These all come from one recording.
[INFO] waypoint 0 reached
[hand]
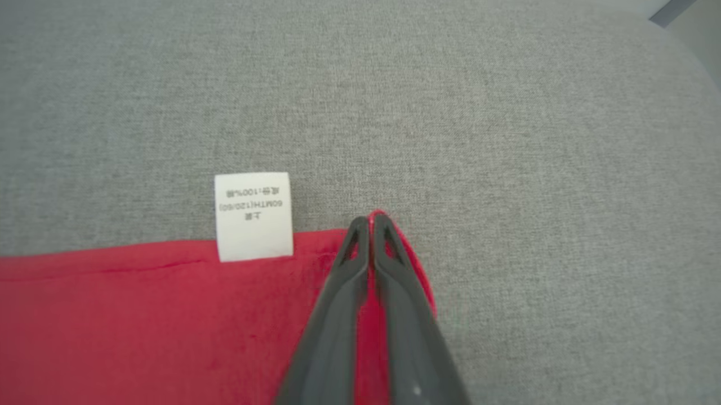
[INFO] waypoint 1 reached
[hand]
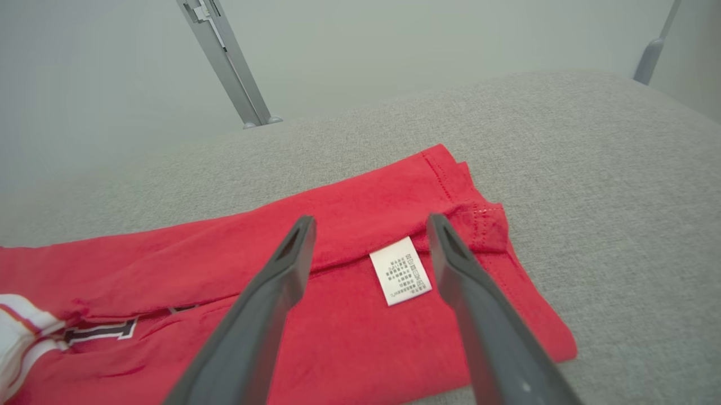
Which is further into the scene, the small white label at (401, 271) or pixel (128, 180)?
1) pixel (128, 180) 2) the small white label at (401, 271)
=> 1) pixel (128, 180)
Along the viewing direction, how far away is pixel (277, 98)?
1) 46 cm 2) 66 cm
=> 2) 66 cm
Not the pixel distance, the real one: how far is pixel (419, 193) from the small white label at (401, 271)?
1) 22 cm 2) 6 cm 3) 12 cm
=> 2) 6 cm
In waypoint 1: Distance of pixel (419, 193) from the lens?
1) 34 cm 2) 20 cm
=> 2) 20 cm
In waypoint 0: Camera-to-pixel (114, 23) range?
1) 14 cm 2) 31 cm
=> 1) 14 cm
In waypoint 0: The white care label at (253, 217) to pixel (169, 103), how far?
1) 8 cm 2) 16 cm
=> 1) 8 cm
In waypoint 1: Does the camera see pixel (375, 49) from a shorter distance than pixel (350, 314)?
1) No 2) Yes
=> 1) No
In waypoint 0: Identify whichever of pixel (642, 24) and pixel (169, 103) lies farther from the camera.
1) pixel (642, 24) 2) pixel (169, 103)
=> 1) pixel (642, 24)
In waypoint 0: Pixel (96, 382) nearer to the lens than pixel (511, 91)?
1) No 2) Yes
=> 2) Yes
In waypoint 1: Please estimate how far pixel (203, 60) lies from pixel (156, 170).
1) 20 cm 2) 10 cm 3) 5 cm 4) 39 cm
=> 4) 39 cm
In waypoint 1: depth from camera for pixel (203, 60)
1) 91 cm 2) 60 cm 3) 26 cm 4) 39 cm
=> 2) 60 cm
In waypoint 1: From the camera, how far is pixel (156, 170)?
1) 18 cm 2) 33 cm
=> 2) 33 cm
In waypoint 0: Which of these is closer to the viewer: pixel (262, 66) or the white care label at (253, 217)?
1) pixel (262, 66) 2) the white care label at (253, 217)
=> 2) the white care label at (253, 217)
